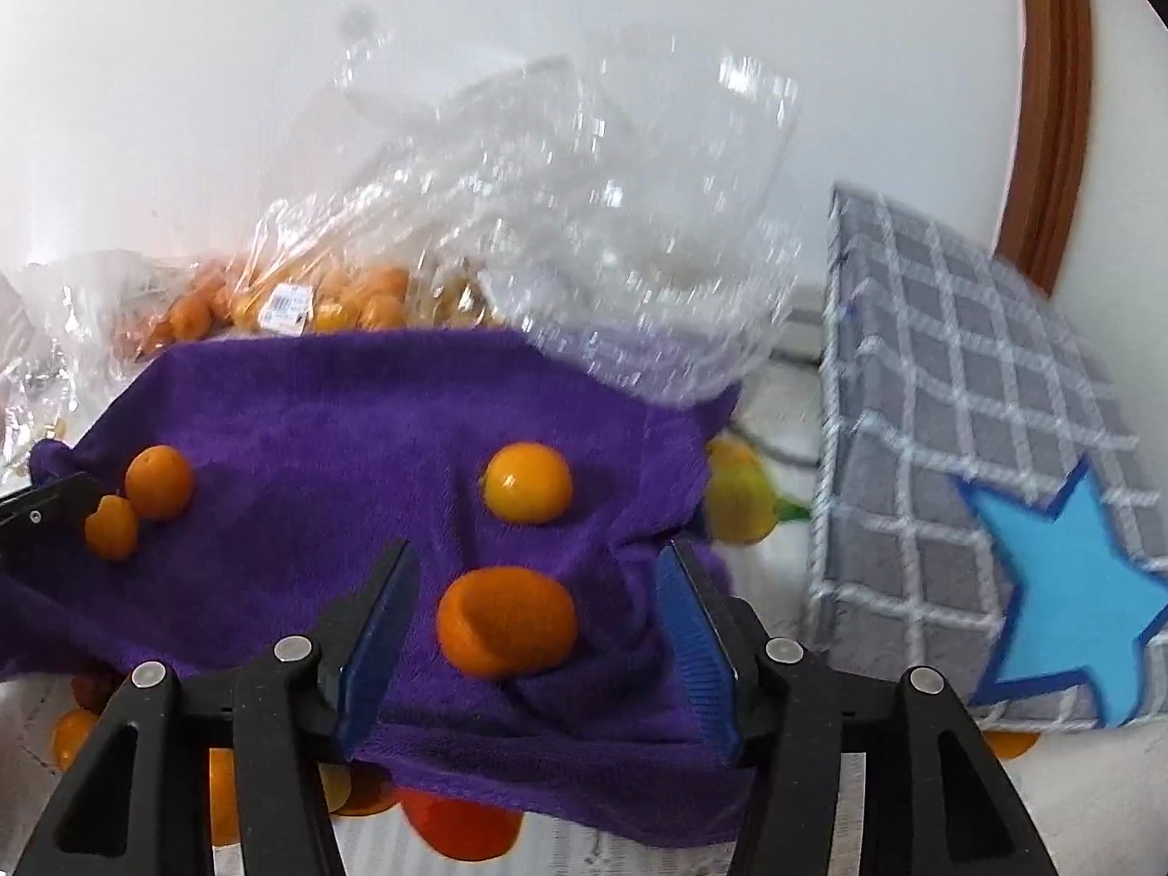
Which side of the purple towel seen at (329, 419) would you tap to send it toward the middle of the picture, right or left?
Left.
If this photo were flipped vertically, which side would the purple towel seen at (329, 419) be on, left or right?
Left.
